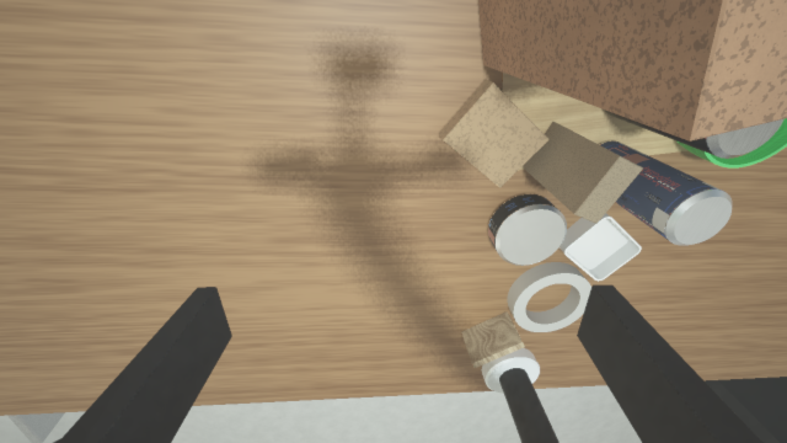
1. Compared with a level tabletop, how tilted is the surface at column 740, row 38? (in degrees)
0 degrees
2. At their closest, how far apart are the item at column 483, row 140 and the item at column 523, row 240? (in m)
0.03 m
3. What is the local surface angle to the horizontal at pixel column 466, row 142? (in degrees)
0 degrees
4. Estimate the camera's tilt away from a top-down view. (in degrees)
31 degrees
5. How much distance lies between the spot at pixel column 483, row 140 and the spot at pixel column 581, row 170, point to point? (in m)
0.09 m
